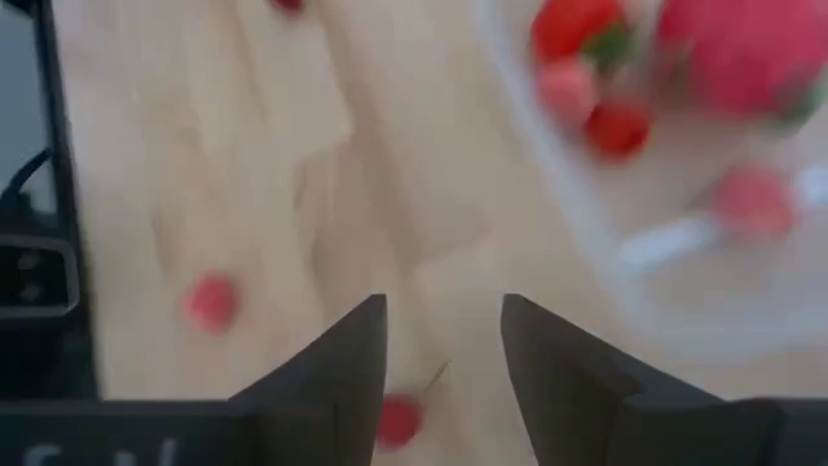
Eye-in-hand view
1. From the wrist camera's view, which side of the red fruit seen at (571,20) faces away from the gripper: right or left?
right
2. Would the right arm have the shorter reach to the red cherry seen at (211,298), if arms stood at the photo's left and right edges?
no
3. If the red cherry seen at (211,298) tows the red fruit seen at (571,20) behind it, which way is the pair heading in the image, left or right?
left
